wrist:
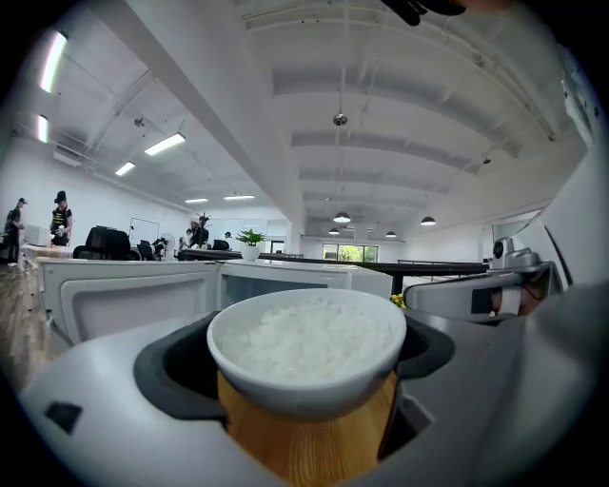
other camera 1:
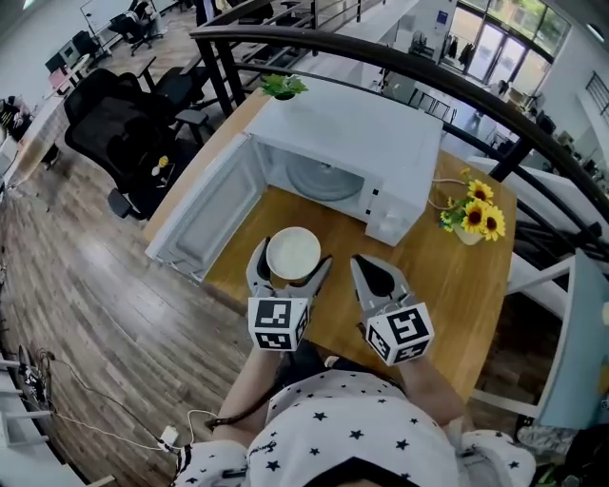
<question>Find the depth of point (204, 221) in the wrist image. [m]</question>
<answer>2.58</answer>
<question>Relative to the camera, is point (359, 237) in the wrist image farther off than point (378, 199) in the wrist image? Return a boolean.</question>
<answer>true</answer>
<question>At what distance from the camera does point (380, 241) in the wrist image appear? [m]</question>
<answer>5.94</answer>
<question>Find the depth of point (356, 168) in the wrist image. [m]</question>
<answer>3.73</answer>
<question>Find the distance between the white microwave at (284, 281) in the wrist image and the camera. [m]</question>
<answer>0.34</answer>
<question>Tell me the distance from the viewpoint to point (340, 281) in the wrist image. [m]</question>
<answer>0.33</answer>
